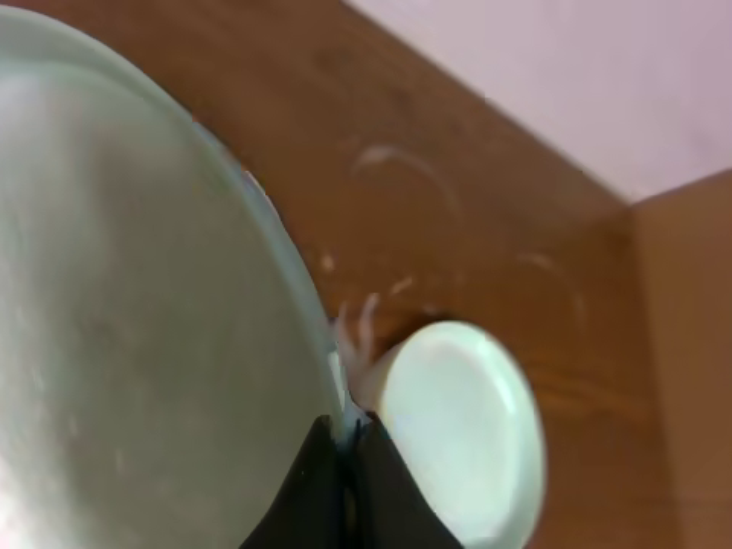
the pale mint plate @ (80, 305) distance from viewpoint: 10.9 cm
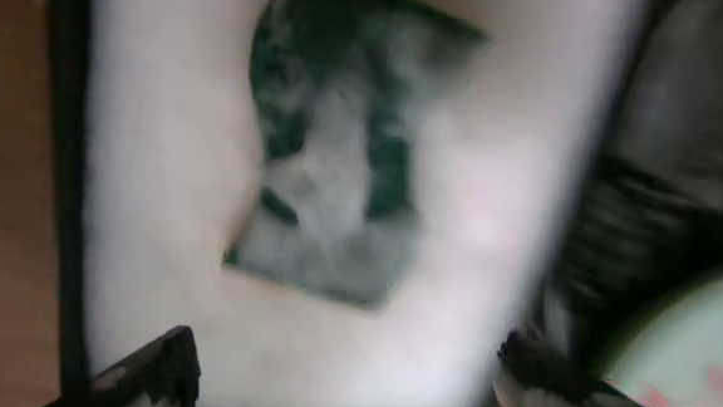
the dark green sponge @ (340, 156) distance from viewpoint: 17.4 cm
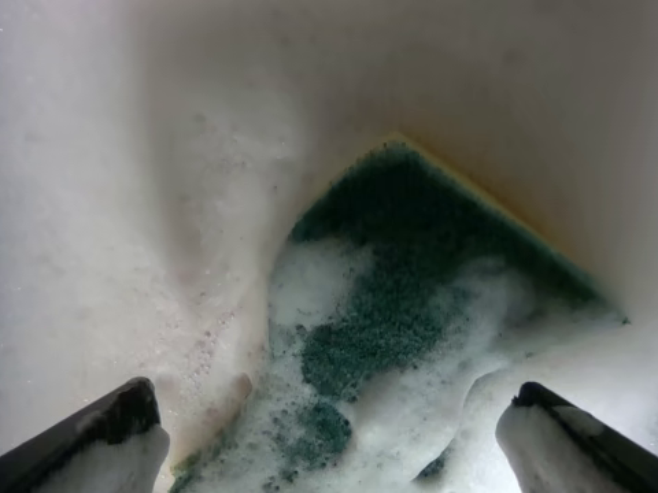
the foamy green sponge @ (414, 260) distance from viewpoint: 9.7 cm
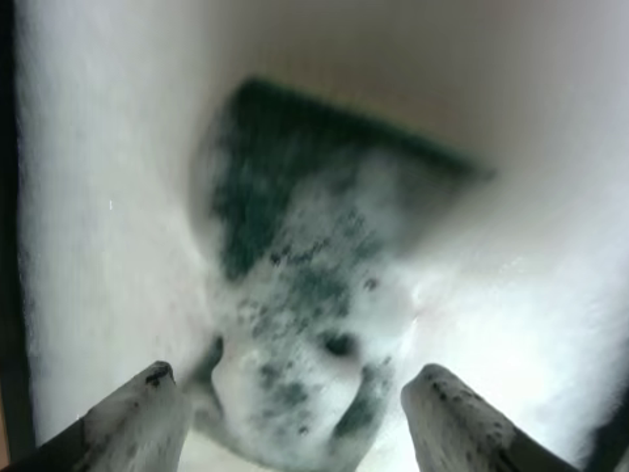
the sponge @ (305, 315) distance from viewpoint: 12.8 cm
